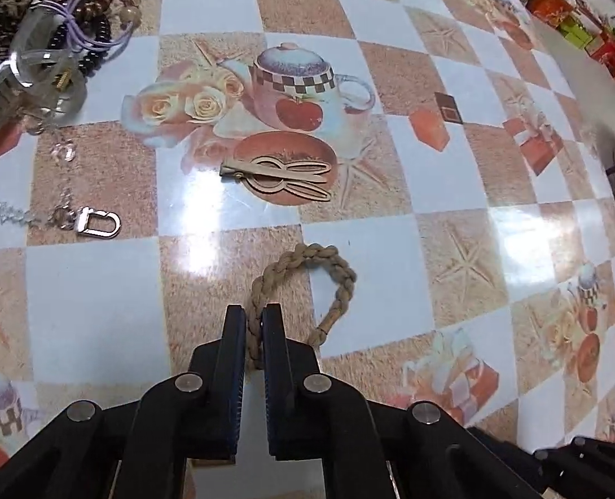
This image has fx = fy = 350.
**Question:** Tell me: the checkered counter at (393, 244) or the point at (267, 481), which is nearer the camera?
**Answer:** The point at (267, 481).

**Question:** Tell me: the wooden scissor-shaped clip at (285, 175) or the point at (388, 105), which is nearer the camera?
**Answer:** The wooden scissor-shaped clip at (285, 175).

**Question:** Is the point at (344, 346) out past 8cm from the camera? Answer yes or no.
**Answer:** Yes.

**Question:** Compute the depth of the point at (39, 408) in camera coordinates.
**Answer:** ~11.0cm.

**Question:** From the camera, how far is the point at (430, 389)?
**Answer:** ~16.9cm.

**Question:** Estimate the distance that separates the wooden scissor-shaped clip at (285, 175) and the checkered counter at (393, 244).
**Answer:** ~6.7cm.

